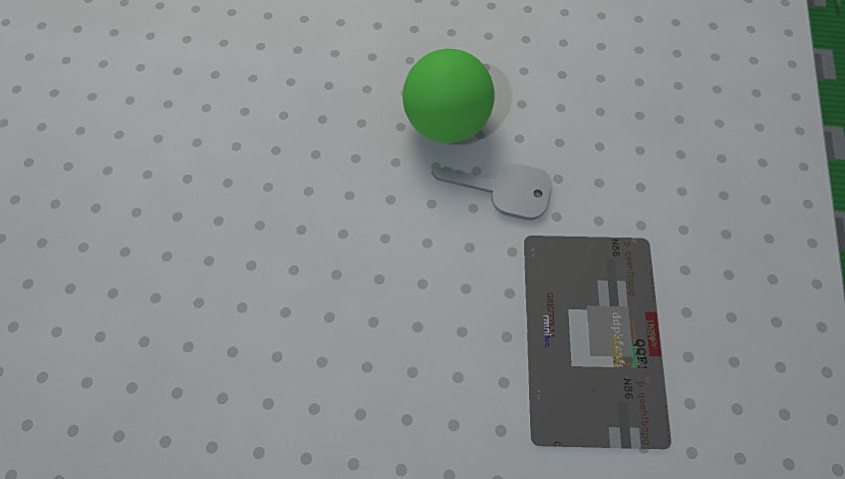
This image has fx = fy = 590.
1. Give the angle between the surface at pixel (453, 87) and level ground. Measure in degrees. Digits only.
23
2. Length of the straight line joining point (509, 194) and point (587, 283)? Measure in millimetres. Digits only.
51
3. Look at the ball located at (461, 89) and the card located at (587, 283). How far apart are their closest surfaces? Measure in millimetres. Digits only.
50
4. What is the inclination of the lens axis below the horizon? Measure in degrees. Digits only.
71
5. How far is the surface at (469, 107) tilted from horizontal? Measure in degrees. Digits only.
51
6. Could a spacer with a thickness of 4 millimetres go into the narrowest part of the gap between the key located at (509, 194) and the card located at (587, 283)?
Yes
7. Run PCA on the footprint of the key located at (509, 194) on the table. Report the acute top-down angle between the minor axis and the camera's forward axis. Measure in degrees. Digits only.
14
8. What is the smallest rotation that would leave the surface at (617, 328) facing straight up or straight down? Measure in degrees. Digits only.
0
